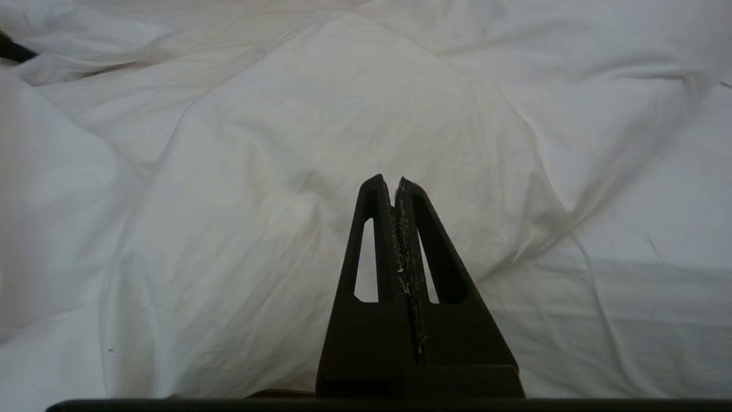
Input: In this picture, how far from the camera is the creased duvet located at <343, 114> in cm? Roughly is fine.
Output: It's roughly 24 centimeters from the lens.
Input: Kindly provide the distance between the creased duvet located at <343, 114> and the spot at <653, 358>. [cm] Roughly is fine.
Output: They're about 39 centimeters apart.
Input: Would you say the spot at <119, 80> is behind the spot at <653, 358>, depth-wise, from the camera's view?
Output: yes
